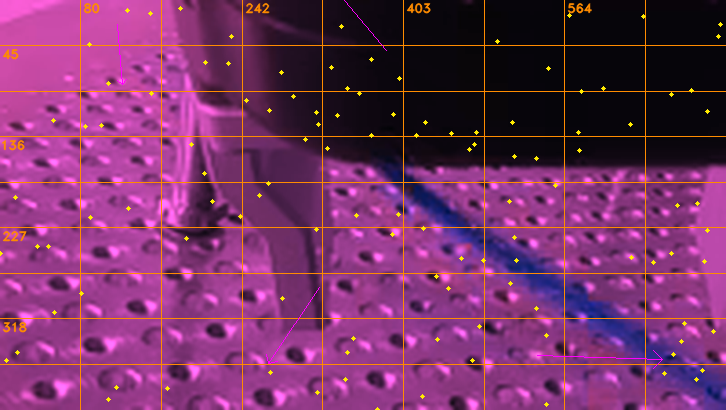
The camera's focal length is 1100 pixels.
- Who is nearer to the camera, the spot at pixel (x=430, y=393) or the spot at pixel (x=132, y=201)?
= spot at pixel (x=430, y=393)
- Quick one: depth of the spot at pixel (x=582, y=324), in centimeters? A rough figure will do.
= 30
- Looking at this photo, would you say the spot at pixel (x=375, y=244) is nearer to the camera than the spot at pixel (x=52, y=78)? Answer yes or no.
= yes
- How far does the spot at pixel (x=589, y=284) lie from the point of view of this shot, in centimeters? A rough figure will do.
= 32
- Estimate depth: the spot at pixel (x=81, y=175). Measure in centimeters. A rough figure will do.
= 33
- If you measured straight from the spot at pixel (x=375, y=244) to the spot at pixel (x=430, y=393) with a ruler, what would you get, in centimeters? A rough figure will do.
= 8
